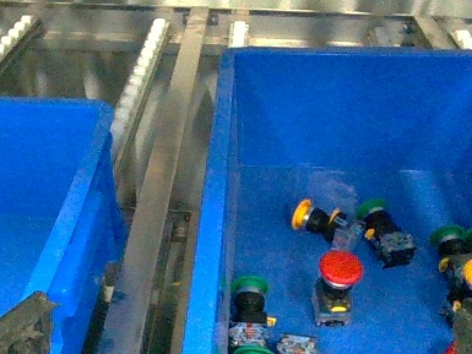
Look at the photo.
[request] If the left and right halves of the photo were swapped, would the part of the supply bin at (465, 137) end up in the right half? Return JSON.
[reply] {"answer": "no"}
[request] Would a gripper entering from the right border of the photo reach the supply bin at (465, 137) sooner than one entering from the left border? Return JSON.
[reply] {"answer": "yes"}
